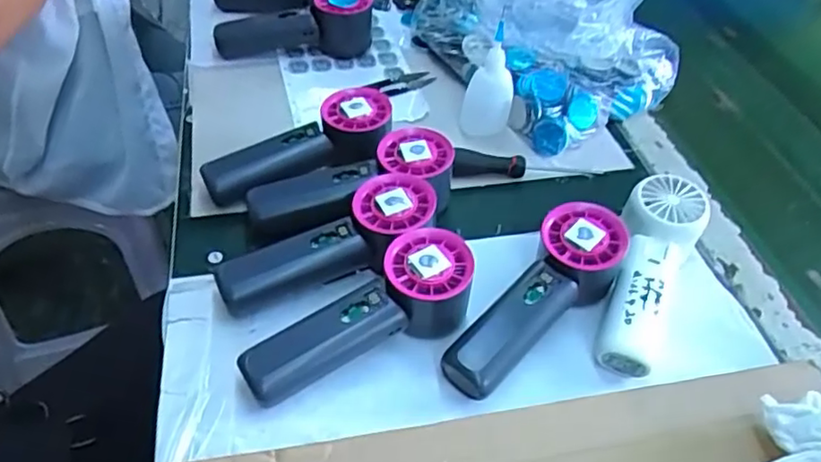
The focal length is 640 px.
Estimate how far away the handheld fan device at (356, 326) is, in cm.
40.2
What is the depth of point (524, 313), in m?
0.398
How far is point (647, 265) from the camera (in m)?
0.414
